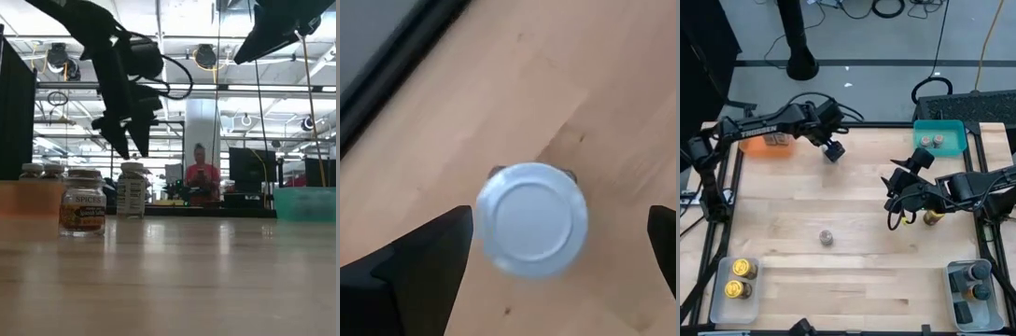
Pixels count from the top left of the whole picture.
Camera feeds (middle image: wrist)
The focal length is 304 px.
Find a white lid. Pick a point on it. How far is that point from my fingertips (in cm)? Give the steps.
Where the fingertips would meet: pixel (558, 223), depth ≈ 11.0 cm
White lid: pixel (530, 220), depth ≈ 11.4 cm
Ahead = object depth - fingertip depth = 11.4 - 11.0 = 0.4 cm
Right of the fingertips ≈ -1.0 cm
Down from the fingertips ≈ -0.1 cm
Total distance = sqrt(ahead^2 + right^2 + down^2) = sqrt(0.4^2 + (-1.0)^2 + (-0.1)^2) = 1.1 cm
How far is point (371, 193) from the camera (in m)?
0.224
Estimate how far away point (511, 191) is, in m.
0.114
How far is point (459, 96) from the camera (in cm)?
22.4
